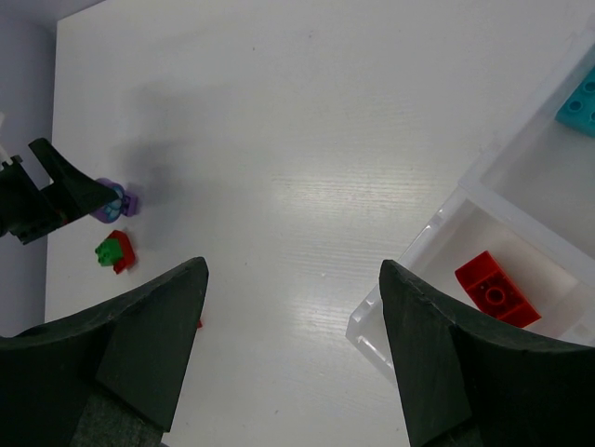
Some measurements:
- Is the red lego at [495, 293] less than 0.47 m away from the gripper tips or not?
- Yes
